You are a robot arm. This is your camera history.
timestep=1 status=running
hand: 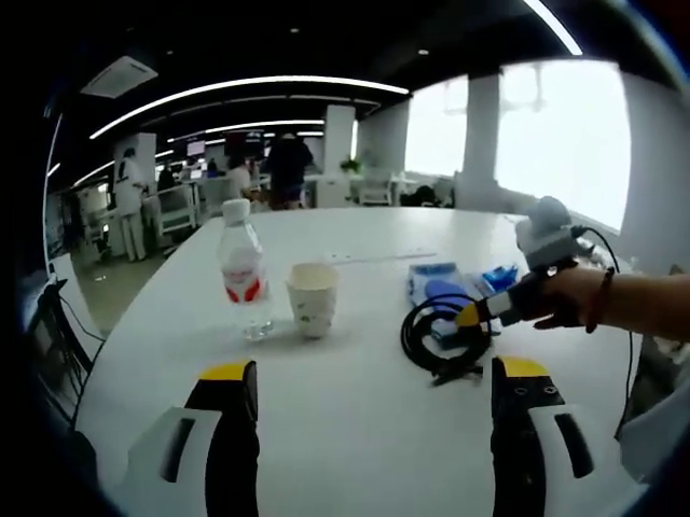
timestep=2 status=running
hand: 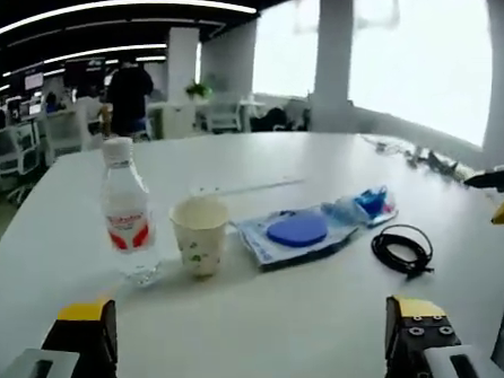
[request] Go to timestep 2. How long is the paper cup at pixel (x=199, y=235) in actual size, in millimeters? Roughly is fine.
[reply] 103 mm
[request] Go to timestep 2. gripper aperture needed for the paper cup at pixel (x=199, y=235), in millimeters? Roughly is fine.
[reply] 56 mm
